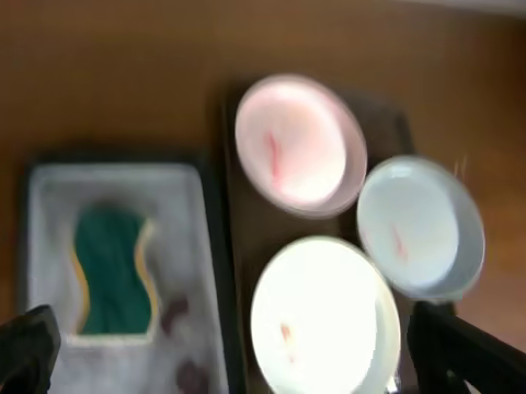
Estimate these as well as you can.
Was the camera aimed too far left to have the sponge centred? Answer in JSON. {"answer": "no"}
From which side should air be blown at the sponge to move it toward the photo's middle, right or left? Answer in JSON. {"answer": "left"}
